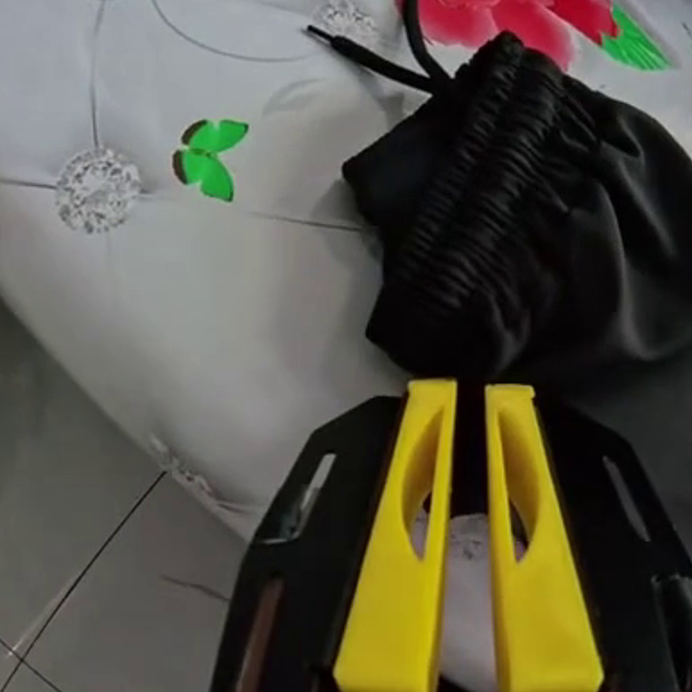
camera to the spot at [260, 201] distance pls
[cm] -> Its depth is about 19.1 cm.
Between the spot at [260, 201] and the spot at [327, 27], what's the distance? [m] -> 0.104 m or so.
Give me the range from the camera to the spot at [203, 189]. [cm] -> I'd say 18.7 cm.
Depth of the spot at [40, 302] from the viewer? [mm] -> 183 mm, roughly.
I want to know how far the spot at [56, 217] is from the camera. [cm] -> The spot at [56, 217] sits about 17.5 cm away.
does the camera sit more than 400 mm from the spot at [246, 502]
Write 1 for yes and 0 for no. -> 0
